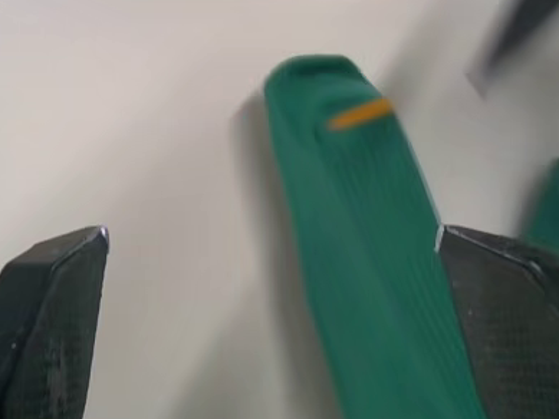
The spot at (59, 412) vs the spot at (358, 3): is the first one farther from the camera? True or false?
Answer: False
Distance, the spot at (541, 307) to the spot at (59, 412)? Round it.
Answer: 6 cm
How much farther into the scene does the spot at (382, 184) lie than the spot at (541, 307)? Round it.
Answer: 15 cm
What's the camera's distance to the spot at (250, 309)? Round it.
Answer: 20 cm
